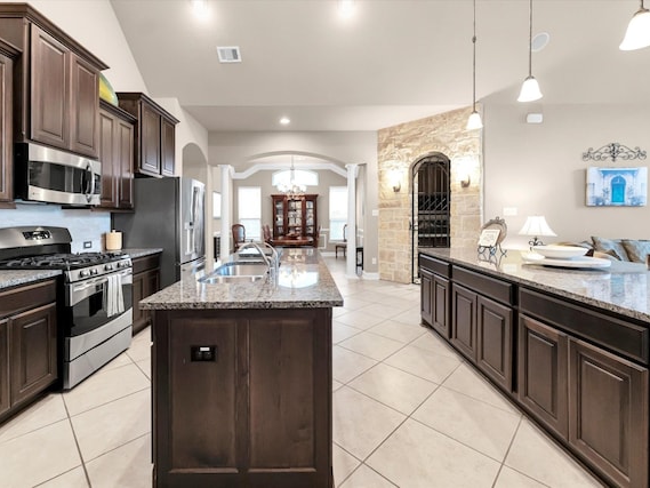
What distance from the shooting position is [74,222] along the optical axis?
3.03 meters

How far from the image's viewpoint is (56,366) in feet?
7.02

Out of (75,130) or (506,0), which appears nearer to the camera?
(75,130)

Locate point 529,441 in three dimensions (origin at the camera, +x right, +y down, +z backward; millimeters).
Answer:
(1101, 1064, -1679)

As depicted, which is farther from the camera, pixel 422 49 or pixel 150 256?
pixel 422 49

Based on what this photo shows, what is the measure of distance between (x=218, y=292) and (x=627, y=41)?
264 cm

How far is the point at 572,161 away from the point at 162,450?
610cm

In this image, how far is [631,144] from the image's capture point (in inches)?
189

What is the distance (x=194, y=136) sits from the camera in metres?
5.37

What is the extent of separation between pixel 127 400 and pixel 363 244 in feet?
16.3

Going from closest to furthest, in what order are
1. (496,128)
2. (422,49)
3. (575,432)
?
(575,432) < (422,49) < (496,128)

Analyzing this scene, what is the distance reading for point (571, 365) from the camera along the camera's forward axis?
149cm

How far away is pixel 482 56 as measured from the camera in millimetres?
4122

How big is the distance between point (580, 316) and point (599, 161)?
4824mm

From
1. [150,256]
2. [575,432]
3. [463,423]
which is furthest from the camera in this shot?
[150,256]

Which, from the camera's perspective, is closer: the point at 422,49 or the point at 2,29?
the point at 2,29

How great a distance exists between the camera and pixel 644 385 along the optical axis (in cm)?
116

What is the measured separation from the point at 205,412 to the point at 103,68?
10.1 feet

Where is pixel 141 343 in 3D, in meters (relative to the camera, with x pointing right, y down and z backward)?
(-1.79, 0.97, -3.06)

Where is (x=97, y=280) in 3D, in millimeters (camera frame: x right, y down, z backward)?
(-1742, 280, -2408)

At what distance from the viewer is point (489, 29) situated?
3.81 meters

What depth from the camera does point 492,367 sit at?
2.15 meters

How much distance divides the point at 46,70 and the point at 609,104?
690cm
